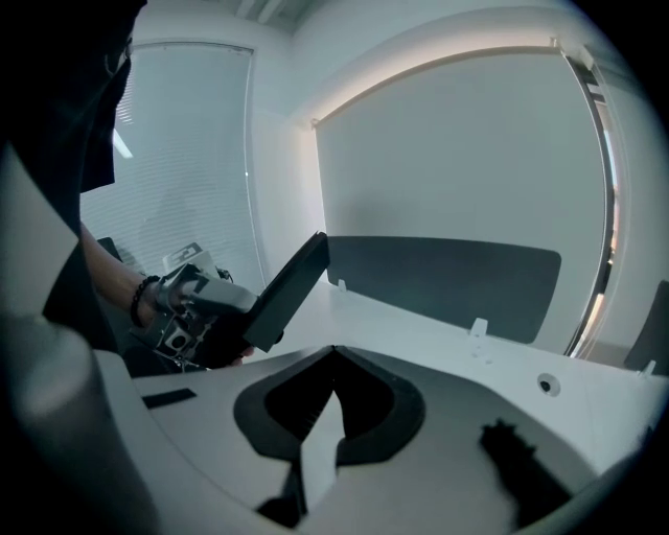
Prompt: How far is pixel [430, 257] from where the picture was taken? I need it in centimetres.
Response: Close to 43.3 cm.

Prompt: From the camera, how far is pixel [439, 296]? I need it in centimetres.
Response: Estimated at 43.2 cm.

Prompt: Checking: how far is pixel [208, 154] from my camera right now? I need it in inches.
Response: Estimated at 24.2 in.

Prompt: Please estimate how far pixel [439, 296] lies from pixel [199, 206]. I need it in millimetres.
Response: Estimated: 1128 mm.

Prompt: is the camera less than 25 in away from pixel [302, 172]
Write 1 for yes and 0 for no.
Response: 0

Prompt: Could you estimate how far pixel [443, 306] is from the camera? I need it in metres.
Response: Around 0.426 m.

